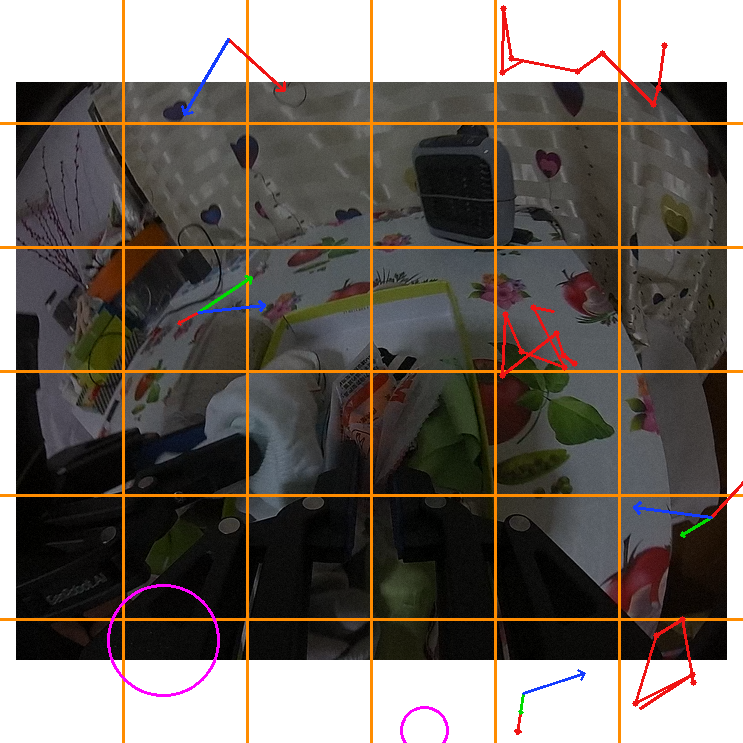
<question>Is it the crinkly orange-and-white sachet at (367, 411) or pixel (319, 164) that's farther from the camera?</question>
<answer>Pixel (319, 164), I'd say.</answer>
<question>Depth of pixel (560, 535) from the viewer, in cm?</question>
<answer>10.6 cm or so.</answer>
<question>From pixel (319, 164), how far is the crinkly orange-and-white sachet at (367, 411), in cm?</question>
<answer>It's about 42.3 cm.</answer>
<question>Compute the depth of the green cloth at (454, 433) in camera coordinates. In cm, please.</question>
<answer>Roughly 13.1 cm.</answer>
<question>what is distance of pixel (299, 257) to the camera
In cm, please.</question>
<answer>Approximately 39.7 cm.</answer>
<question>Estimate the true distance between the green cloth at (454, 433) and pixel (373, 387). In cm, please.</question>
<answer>Best guess: 4.7 cm.</answer>
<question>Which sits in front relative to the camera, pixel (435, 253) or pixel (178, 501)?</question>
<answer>Pixel (178, 501) sits closer.</answer>
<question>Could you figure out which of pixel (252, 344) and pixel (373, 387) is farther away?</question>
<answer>Looks like pixel (252, 344).</answer>
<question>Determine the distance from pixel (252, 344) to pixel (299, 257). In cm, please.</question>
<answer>Just about 24.9 cm.</answer>
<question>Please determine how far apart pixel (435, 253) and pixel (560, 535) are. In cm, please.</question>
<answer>I get 30.3 cm.</answer>
